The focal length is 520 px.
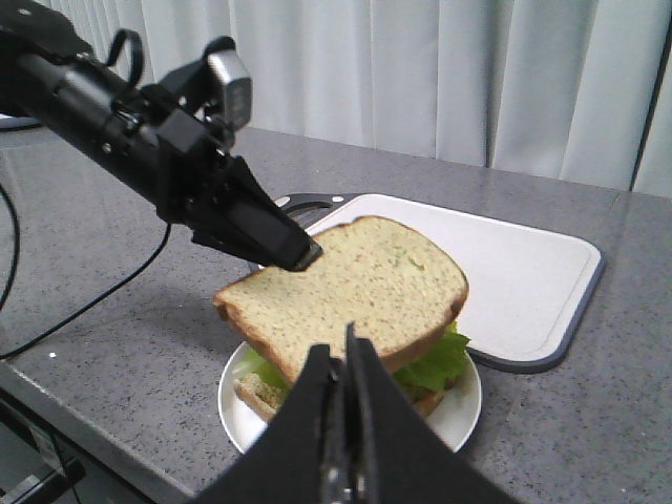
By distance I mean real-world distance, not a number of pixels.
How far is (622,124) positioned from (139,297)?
620 millimetres

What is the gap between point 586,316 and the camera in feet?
1.511

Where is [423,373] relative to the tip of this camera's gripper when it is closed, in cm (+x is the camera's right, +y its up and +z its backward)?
(6.0, -6.1, -24.5)

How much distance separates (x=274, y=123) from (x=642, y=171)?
0.629 m

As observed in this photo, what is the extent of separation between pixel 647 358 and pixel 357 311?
25.1 centimetres

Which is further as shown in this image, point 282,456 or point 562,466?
point 562,466

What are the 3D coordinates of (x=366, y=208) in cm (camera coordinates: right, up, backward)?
(4.4, 4.1, -66.6)

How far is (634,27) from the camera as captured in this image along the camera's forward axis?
0.618 meters

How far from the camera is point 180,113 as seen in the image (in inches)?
11.58

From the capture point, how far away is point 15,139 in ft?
3.371

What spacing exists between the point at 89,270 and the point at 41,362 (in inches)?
5.86

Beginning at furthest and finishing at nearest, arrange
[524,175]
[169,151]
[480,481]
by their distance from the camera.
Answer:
[524,175] > [169,151] > [480,481]

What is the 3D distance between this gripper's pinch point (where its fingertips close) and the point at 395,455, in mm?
46

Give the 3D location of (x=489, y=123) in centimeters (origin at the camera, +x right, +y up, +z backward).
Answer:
(23.6, 17.5, -78.1)

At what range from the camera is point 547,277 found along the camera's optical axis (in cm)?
50.5

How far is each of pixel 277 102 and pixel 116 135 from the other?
0.694 m

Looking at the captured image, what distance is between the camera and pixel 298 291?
0.337 metres

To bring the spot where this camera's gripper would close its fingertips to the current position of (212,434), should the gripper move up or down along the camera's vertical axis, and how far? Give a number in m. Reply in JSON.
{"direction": "down", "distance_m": 0.102}

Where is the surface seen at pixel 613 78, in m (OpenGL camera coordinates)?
(0.351, 0.202, -0.653)

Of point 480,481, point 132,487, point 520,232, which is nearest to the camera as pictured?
point 480,481

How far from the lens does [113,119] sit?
32.1 centimetres

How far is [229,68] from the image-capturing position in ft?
1.125

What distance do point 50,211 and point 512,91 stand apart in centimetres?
65.6

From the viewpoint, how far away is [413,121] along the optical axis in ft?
2.742

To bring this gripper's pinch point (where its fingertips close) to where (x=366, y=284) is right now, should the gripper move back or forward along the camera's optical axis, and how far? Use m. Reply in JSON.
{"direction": "forward", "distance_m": 0.226}

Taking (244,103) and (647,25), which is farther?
(647,25)

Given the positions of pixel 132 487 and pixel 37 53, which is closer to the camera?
pixel 37 53
